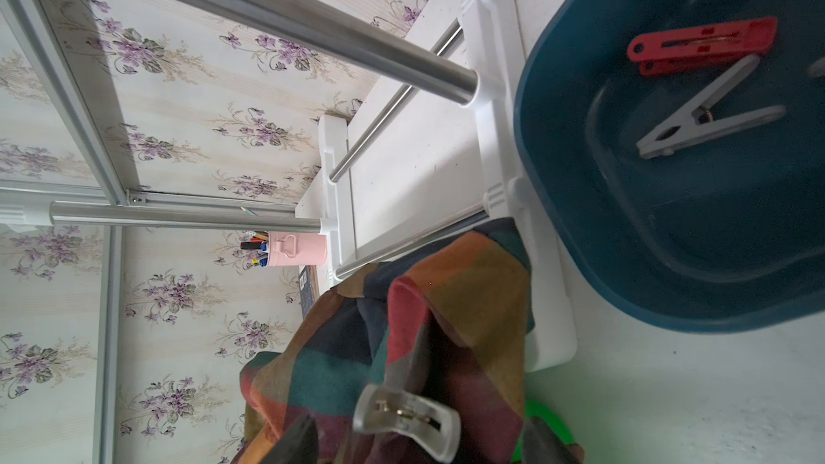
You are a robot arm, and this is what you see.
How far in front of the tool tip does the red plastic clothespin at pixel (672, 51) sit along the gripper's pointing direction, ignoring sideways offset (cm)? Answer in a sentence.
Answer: To be level with the red plastic clothespin, the gripper must still advance 12.7cm.
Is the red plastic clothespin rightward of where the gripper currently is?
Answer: Yes.
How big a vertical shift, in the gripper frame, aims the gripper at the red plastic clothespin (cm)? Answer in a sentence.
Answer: Relative to where the jaws point in the wrist view, the red plastic clothespin is 10.3cm up.
